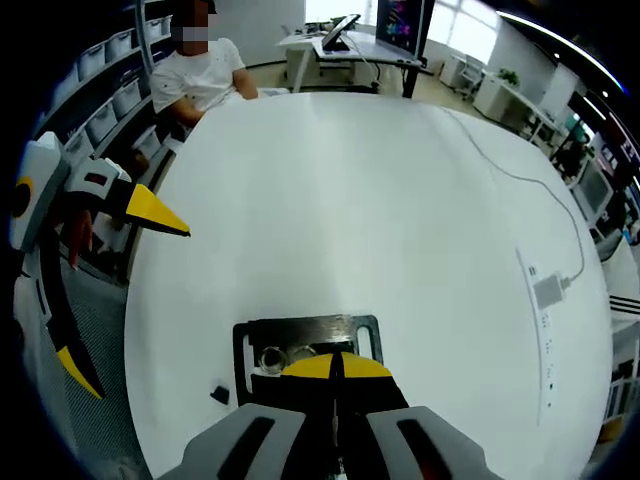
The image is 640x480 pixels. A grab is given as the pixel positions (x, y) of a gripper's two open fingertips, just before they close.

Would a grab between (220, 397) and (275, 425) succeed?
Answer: No

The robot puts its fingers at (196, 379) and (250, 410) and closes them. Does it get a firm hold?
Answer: Yes

